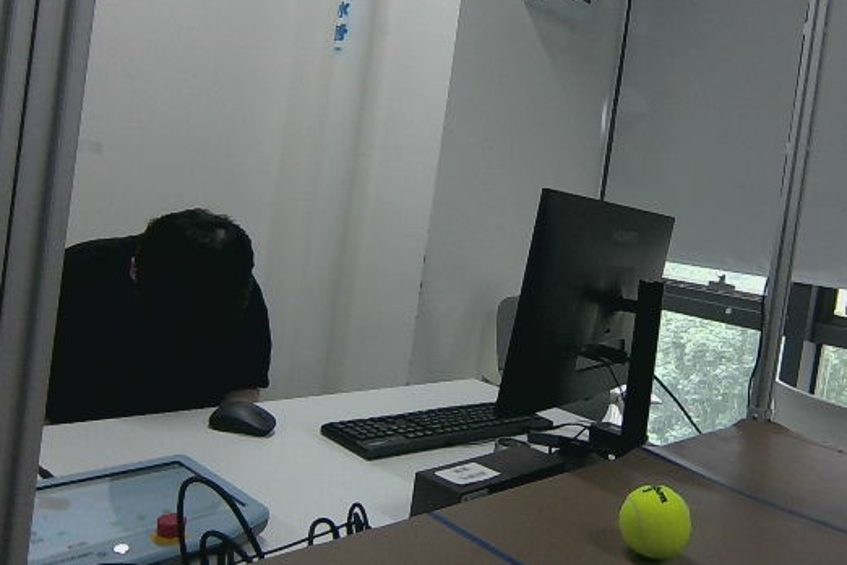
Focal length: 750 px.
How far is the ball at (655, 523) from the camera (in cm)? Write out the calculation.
Actual span ≈ 6.6 cm
Edge pixels: (655, 486), (655, 559)
Span in pixels = 559 − 486 = 73 px
Distance = focal length × actual span / span in pixels = 750 × 6.6 / 73 = 67.8 cm
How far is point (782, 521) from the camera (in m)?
0.871
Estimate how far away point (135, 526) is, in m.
0.789
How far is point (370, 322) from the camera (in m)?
2.515
